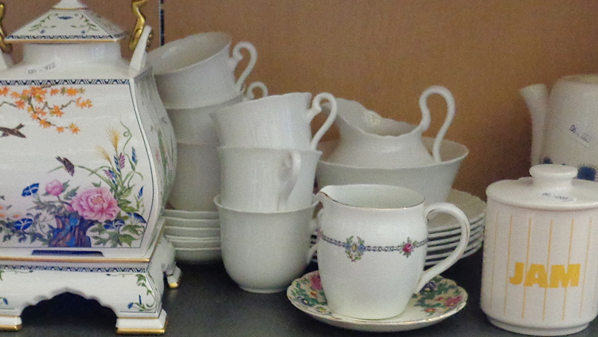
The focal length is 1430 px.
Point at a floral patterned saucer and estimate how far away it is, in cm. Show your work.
Location: (413, 315)
Opposite edges: (289, 301), (467, 303)
Apparent size = √((467 − 289)² + (303 − 301)²) = 178 px
Physical size ≈ 14.6 cm
Distance = focal length × physical size / apparent size = 1430 × 14.6 / 178 = 117.3 cm
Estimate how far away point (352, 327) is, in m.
1.142
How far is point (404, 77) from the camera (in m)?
1.330
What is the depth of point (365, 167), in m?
1.221
